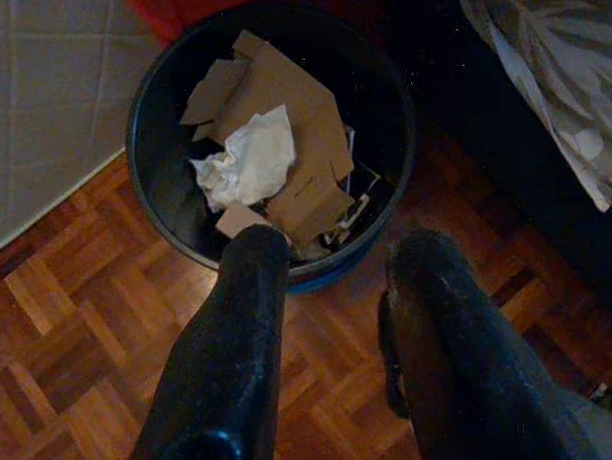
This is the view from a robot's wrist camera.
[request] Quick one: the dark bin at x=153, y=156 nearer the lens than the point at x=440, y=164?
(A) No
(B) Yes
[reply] B
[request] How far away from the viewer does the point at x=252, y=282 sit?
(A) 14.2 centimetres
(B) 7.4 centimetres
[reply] B
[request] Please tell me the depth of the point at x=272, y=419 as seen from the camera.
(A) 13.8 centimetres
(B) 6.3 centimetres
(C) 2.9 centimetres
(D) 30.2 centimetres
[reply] B
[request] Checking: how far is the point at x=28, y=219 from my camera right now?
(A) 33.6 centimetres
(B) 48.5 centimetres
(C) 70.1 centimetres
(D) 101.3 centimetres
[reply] C
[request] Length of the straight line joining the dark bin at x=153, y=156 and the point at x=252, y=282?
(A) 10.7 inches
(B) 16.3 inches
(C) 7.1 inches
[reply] B
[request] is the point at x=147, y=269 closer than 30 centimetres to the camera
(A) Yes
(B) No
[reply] B
